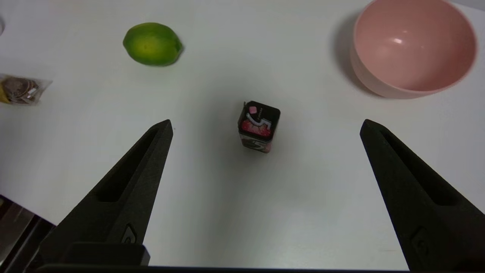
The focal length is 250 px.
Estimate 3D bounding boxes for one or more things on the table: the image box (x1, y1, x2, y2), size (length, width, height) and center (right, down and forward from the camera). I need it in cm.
1. small black box: [238, 101, 280, 153], [4.6, 4.3, 8.3], [2.1, -0.5, 32.4] cm
2. green lime: [123, 22, 183, 66], [7.9, 5.3, 6.4], [-13.3, -13.1, 38.2] cm

